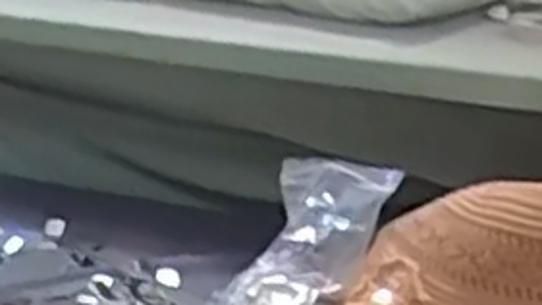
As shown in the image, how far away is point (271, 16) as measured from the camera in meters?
1.008

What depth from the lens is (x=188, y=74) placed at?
3.236 feet

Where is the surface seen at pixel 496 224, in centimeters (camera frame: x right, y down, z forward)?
(14.8, 4.7, 76.9)

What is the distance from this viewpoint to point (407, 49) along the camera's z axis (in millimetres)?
870

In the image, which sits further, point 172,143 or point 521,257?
point 172,143

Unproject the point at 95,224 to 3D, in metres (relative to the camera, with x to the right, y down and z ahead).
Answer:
(-0.153, 0.062, 1.031)

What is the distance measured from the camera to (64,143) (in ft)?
4.161

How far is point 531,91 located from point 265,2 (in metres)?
0.320

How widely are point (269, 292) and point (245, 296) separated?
18mm

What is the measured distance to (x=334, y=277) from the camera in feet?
2.763

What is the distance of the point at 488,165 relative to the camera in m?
0.918

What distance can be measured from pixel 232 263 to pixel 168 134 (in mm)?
269

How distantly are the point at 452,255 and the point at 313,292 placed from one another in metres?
0.109

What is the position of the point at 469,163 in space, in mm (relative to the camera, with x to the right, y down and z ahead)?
(160, 9, 941)

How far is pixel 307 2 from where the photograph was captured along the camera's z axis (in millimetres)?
1002

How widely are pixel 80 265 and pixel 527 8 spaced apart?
0.420m

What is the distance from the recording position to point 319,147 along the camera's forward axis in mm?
1029

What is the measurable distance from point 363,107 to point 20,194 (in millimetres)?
380

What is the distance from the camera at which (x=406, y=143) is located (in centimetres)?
95.0
